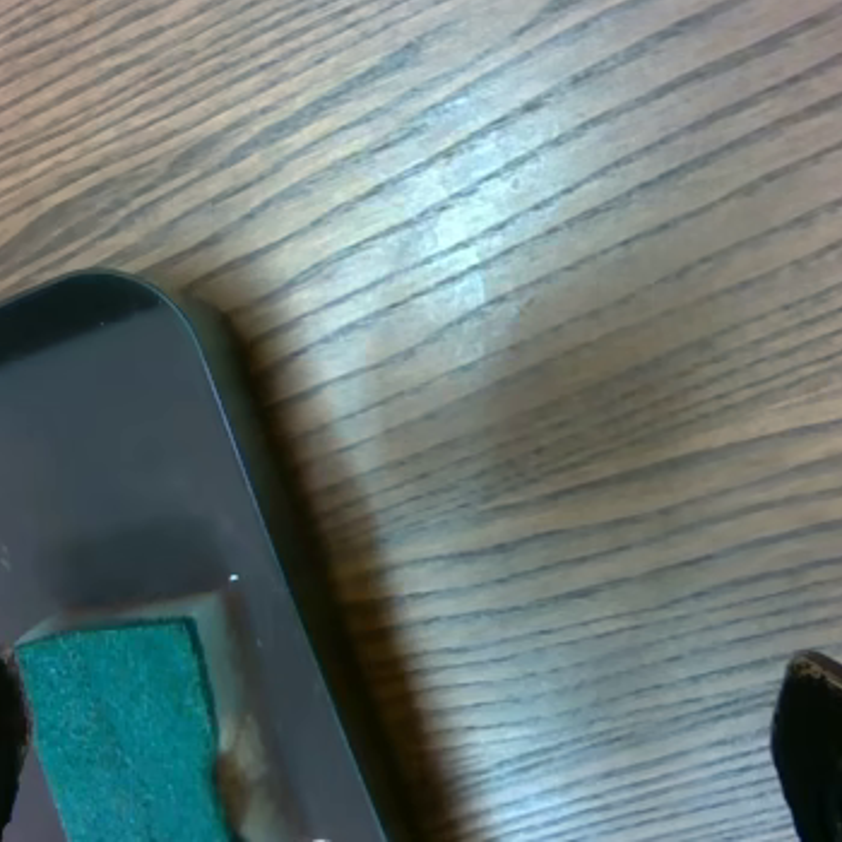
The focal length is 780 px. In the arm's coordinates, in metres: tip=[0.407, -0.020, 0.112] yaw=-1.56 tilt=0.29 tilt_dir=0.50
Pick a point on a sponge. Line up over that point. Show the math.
Sponge: pixel (116, 722)
Going straight down, the gripper lands at: (459, 460)
Error right in the image ≈ -0.089 m
Error up in the image ≈ -0.070 m
Image right, in the arm's axes = (cos(yaw), sin(yaw)) = (cos(-1.56), sin(-1.56)) = (0.011, -1.000)
Image up, in the arm's axes = (-sin(yaw), cos(yaw)) = (1.000, 0.011)
Move = error right · image right + error up · image up = -0.089 · (0.011, -1.000) + (-0.070) · (1.000, 0.011) = (-0.071, 0.088) m
Target = tip + move = (0.407, -0.020) + (-0.071, 0.088) = (0.336, 0.068) m
Length of the move = √((-0.071)² + 0.088²) = 0.113 m
Already lined up (within 0.02 m)? 0.113 ≥ 0.02, so no
